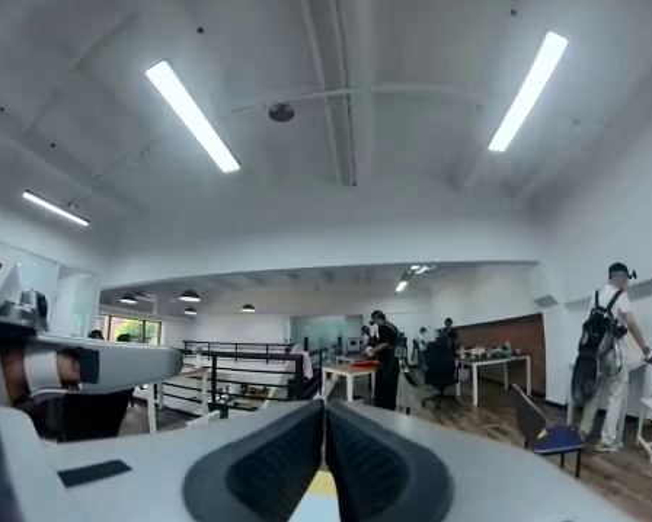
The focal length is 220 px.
Operator: How much farther from the camera is pixel (204, 178) than pixel (523, 252)? Roughly is fine. Answer in a sentence.
Robot: Pixel (204, 178) is farther by 67 cm.
Operator: Give the depth of pixel (252, 294) relative to the camera. Roughly is fine. Tell me briefly.
Robot: Roughly 606 cm.
Operator: How far does the camera sit from pixel (229, 246)? Roughly is fine. Tell me briefly.
Robot: Roughly 338 cm.
